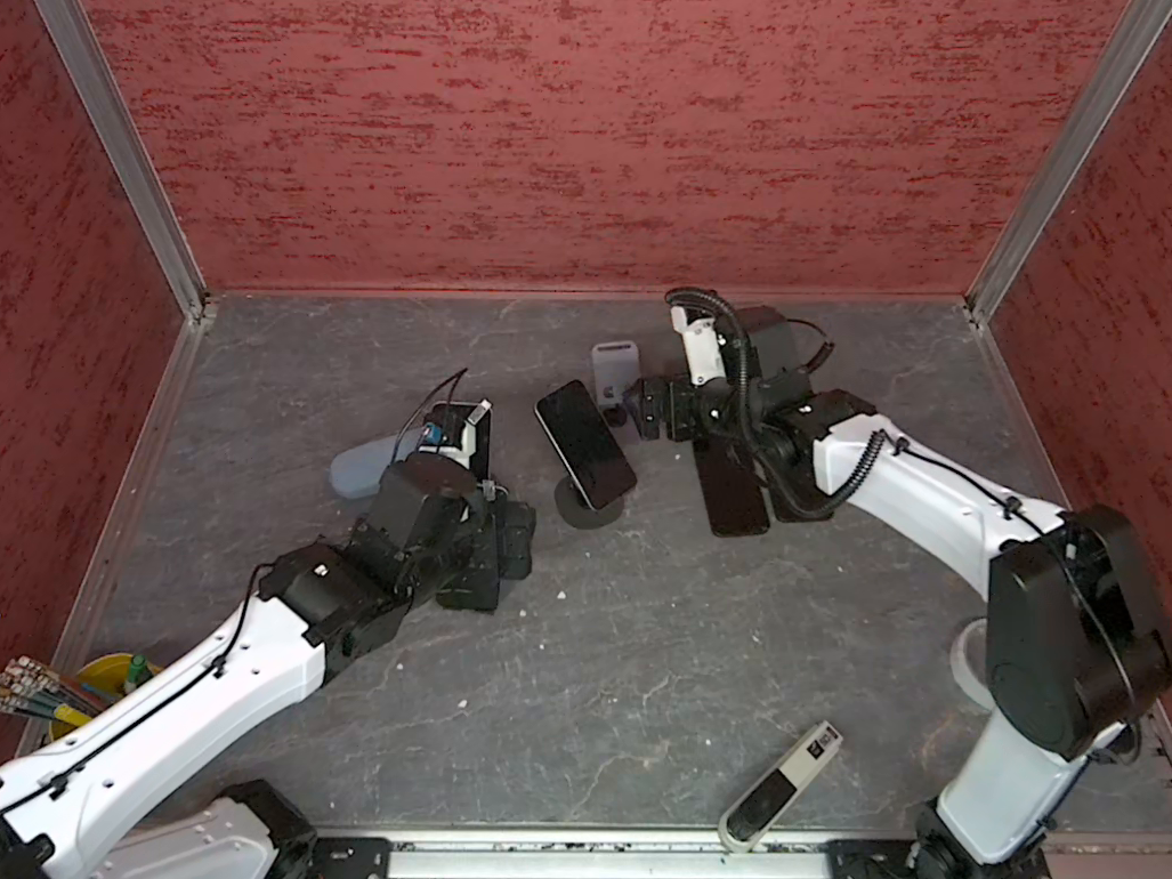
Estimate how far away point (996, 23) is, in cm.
93.8
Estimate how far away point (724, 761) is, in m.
0.830
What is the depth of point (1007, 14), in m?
0.932
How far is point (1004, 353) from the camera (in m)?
1.235
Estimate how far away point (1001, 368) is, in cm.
122.7
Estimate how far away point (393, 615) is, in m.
0.585
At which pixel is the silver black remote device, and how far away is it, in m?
(748, 825), 0.741 m
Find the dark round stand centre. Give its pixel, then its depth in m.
(575, 509), 0.971 m
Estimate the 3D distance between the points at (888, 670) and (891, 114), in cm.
65.8
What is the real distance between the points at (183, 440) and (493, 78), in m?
0.608
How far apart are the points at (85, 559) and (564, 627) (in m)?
0.590
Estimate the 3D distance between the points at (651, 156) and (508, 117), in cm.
19.1
